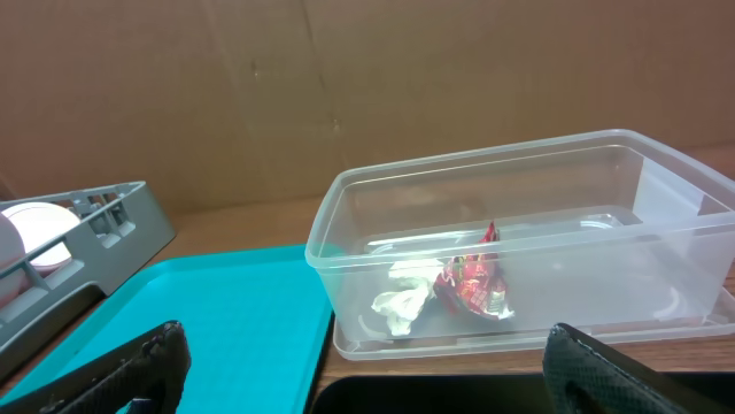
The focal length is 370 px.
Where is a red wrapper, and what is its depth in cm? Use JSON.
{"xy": [471, 286], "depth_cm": 28.1}
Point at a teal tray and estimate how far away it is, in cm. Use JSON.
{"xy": [246, 299], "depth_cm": 42.9}
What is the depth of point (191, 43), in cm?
56.8
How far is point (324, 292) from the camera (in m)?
0.41
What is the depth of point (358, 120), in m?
0.59
